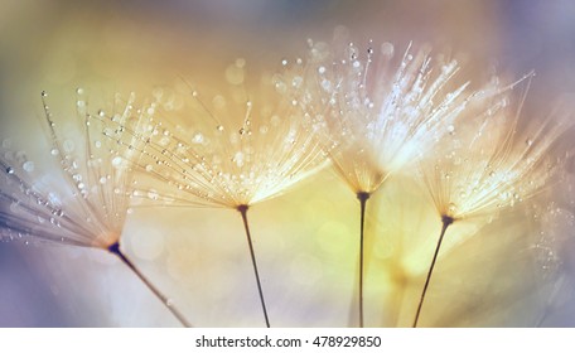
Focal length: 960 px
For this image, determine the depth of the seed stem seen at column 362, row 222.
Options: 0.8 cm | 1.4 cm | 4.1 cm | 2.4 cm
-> 4.1 cm
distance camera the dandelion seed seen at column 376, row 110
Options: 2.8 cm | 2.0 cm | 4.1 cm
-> 4.1 cm
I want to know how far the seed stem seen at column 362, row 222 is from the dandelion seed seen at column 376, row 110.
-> 0.5 cm
